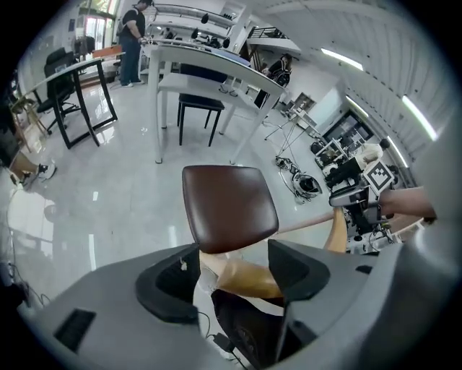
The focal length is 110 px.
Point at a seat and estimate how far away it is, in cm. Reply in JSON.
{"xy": [232, 214], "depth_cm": 37.7}
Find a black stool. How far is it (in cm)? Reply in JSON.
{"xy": [186, 100], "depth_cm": 66.4}
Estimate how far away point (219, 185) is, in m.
0.411
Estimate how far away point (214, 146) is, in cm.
114.1
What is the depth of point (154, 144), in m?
0.637
